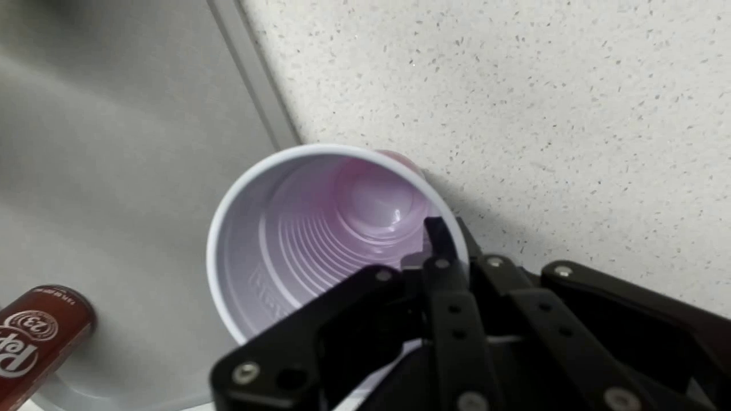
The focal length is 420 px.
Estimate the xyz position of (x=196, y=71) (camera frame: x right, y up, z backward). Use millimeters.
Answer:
(-108, 81, -261)

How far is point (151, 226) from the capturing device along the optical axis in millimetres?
303

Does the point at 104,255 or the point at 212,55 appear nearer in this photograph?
the point at 212,55

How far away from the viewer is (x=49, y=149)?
0.932ft

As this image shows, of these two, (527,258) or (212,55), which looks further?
(527,258)

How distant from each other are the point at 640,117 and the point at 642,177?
4.1cm

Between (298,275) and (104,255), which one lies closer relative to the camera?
(298,275)

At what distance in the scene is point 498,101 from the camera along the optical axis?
0.26 m

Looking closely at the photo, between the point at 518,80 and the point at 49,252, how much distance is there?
0.36 metres

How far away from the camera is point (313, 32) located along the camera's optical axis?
9.96 inches

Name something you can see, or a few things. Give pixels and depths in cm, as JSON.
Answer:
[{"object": "cup", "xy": [320, 228], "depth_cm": 22.7}]

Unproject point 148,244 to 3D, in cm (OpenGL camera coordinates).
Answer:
(-16.3, -3.2, -30.8)

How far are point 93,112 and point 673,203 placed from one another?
392 mm

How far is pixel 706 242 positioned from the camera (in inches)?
11.53

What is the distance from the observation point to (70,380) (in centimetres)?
36.2

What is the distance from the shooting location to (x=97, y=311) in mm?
333

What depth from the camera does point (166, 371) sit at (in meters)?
0.35

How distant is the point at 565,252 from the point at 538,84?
0.402ft
